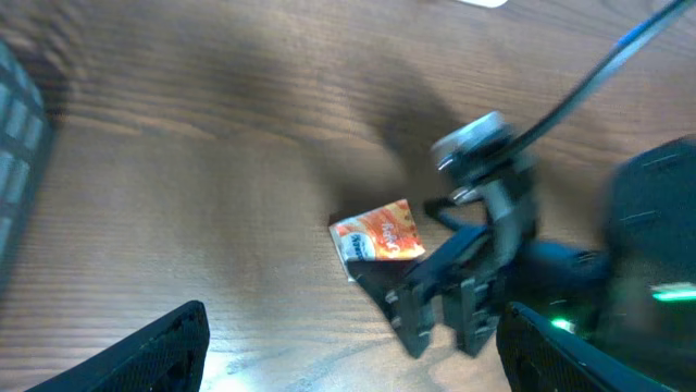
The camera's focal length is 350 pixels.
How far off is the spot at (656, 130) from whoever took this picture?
Approximately 0.498 metres.
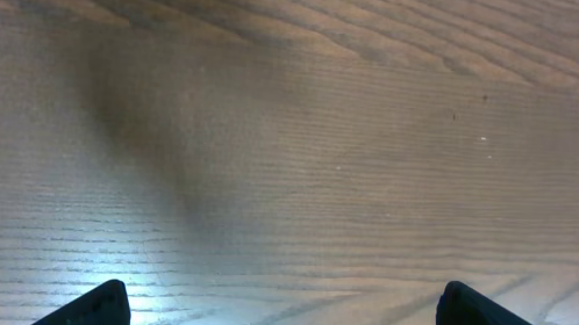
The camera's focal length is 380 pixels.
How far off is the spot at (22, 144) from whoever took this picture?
Approximately 0.211 metres.
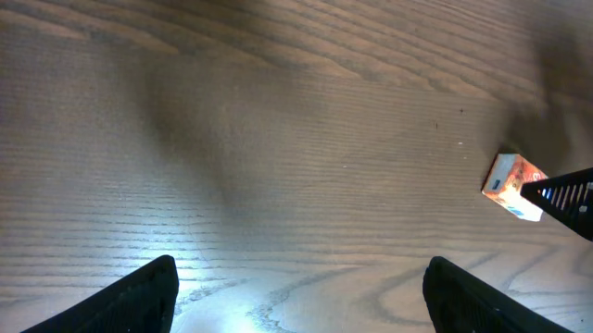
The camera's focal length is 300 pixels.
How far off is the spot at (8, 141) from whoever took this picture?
Approximately 0.199 metres.
